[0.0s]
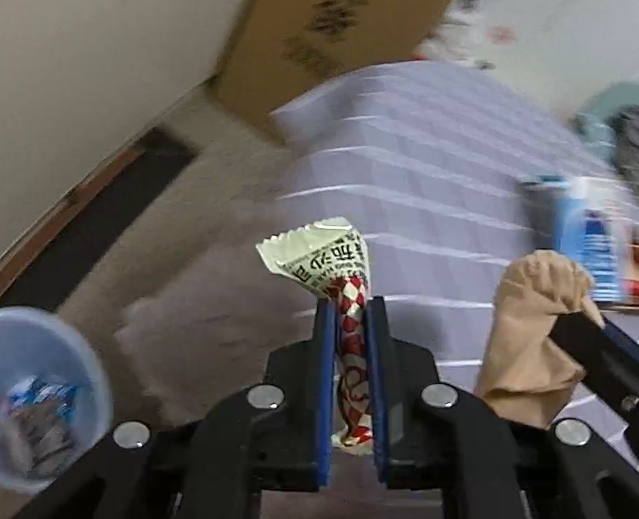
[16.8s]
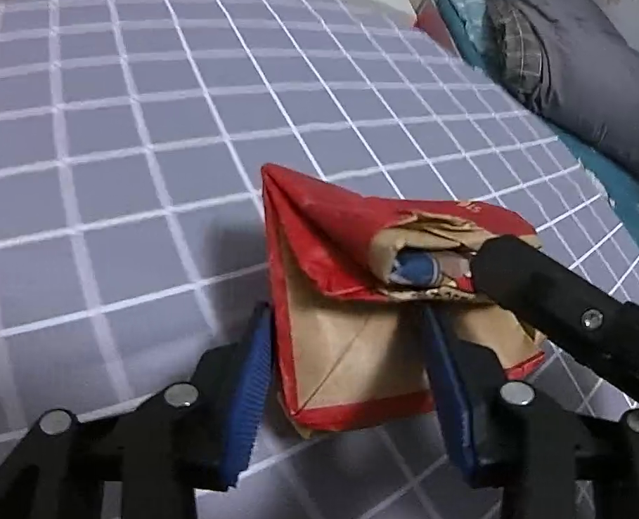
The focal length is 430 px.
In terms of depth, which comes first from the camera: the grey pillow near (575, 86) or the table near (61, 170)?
I'd say the table.
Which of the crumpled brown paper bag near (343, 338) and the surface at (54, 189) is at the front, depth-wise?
That would be the crumpled brown paper bag near (343, 338).
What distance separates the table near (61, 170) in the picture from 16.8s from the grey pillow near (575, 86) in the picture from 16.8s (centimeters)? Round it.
It's about 120 cm.
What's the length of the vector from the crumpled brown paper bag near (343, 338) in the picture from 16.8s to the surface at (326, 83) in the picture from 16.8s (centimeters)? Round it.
I'd say 18 cm.
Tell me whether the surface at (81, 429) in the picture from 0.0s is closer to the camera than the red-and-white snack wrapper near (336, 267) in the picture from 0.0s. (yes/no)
No.
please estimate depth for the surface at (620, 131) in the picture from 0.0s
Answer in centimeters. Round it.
138 cm or so.
